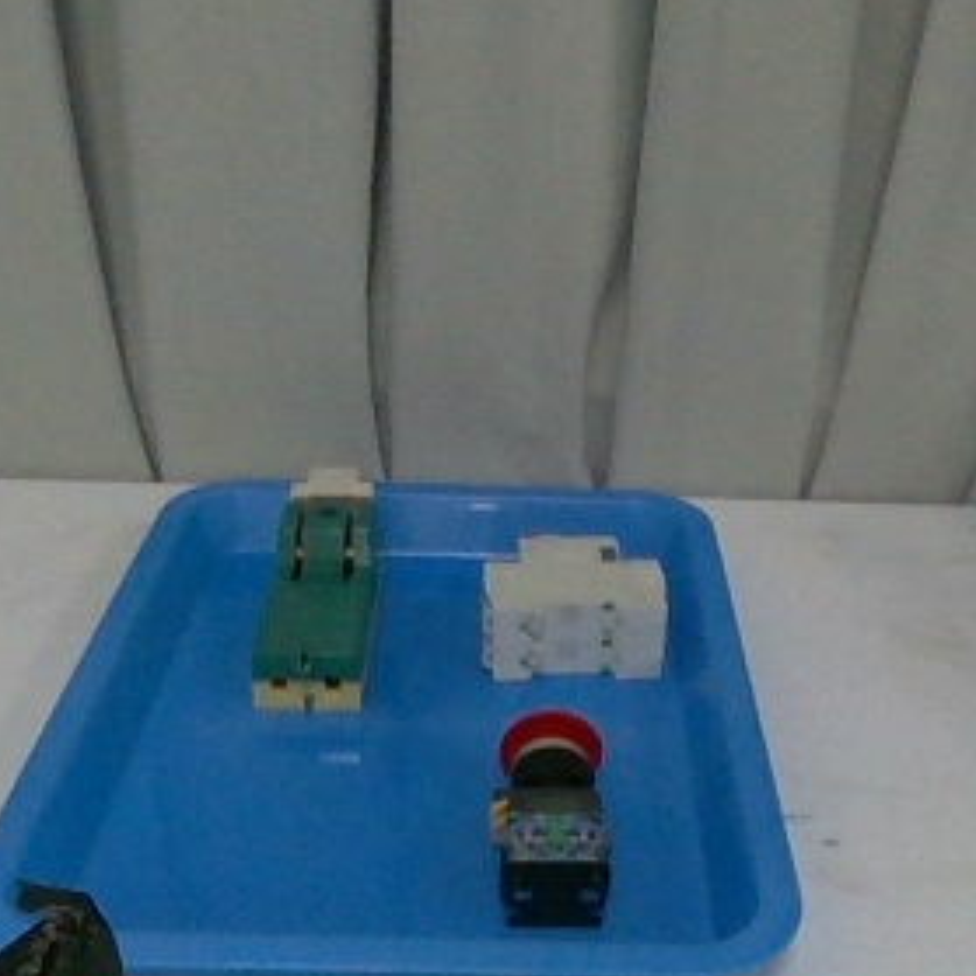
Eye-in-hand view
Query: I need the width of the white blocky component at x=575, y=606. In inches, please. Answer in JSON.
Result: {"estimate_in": 2.9}
